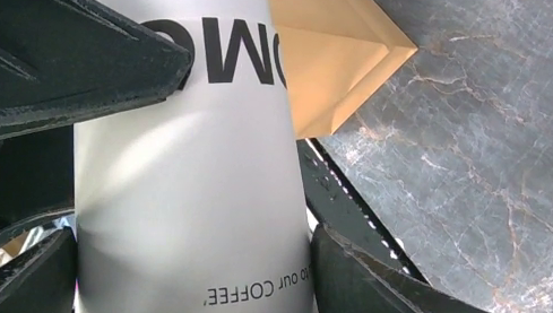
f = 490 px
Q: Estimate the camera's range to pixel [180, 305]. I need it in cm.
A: 11.7cm
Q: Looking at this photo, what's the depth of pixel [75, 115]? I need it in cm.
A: 11.4cm
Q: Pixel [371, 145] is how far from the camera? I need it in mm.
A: 472mm
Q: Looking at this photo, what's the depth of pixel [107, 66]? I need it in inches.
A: 4.6in
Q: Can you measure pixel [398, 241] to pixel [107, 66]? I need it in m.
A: 0.392m
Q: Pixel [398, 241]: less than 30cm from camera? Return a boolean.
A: false
